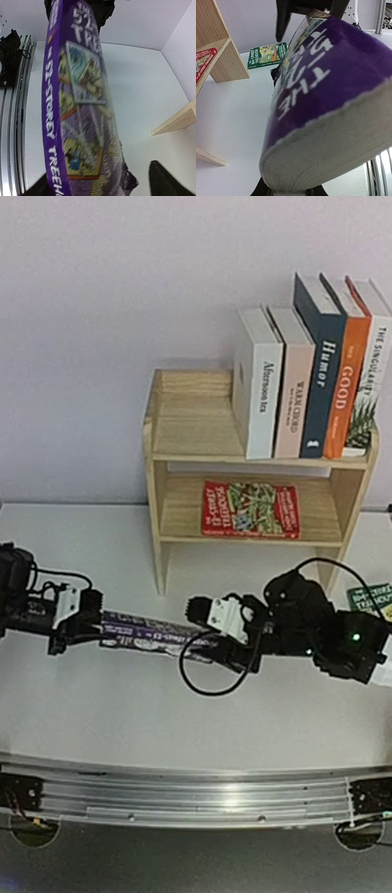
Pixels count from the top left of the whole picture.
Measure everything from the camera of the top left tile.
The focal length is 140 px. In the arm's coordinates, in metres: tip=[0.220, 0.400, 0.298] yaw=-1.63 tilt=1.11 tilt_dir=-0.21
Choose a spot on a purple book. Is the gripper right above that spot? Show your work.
Purple book: pixel (50, 130)
Going straight down, the gripper lands at: (76, 181)
Gap right in the image ≈ -0.039 m
Gap up in the image ≈ 0.012 m
Image right, in the arm's axes = (cos(yaw), sin(yaw)) = (cos(-1.63), sin(-1.63)) = (-0.059, -0.998)
Image up, in the arm's axes = (-sin(yaw), cos(yaw)) = (0.998, -0.059)
Move = gap right * image right + gap up * image up = -0.039 * (-0.059, -0.998) + 0.012 * (0.998, -0.059) = (0.014, 0.038) m
Goal = tip + move = (0.220, 0.400) + (0.014, 0.038) = (0.234, 0.438) m
Distance to move = sqrt(0.014^2 + 0.038^2) = 0.040 m
Lined up (within 0.02 m)? 0.040 >= 0.02, so no
